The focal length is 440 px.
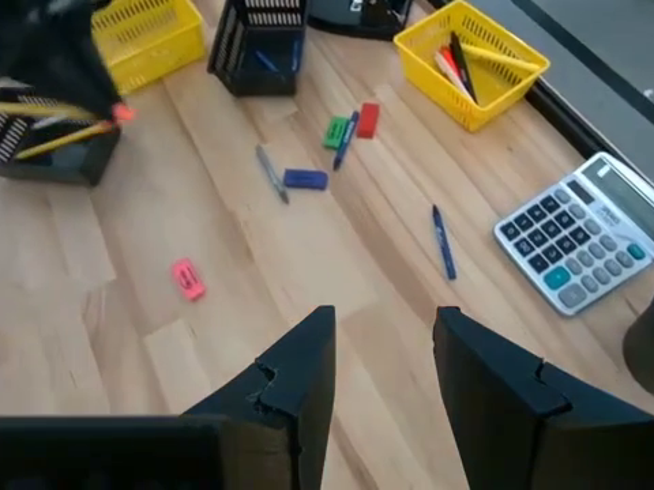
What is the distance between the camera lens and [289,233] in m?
0.492

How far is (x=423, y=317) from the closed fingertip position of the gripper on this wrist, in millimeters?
341

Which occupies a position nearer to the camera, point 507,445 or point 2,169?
point 507,445

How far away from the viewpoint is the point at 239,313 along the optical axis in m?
0.457

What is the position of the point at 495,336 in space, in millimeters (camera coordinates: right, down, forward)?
(33, 18, 85)

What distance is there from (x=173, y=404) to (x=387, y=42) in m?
0.521

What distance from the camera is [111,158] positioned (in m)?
0.564

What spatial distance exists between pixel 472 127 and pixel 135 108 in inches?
17.10

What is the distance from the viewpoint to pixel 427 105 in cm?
55.3

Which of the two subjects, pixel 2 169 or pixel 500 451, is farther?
pixel 2 169

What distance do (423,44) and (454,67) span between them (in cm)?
4.9

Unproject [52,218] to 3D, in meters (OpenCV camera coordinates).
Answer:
(-0.321, -0.031, 0.532)

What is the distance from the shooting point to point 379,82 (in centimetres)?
57.7

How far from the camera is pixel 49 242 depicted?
0.518 meters

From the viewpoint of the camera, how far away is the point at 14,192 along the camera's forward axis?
0.554 m

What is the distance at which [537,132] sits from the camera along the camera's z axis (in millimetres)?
519

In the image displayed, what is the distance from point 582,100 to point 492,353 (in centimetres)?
181.4

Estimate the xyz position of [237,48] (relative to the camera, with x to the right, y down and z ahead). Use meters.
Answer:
(-0.120, -0.266, 0.605)

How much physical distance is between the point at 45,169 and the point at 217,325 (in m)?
0.276

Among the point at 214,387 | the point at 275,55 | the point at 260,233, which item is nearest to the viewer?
the point at 214,387

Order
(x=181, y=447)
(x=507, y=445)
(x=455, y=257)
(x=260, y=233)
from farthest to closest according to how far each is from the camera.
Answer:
(x=260, y=233) > (x=455, y=257) > (x=507, y=445) > (x=181, y=447)

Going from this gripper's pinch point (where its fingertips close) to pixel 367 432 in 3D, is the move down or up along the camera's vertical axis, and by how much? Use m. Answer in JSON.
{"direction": "down", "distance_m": 0.149}

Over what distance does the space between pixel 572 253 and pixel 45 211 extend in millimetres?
591

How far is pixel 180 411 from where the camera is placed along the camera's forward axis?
1.378 feet

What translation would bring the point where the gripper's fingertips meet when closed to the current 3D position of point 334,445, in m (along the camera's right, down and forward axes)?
(-0.009, 0.160, 0.285)

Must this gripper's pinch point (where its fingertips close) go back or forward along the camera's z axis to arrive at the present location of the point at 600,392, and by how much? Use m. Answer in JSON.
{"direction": "back", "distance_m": 0.045}
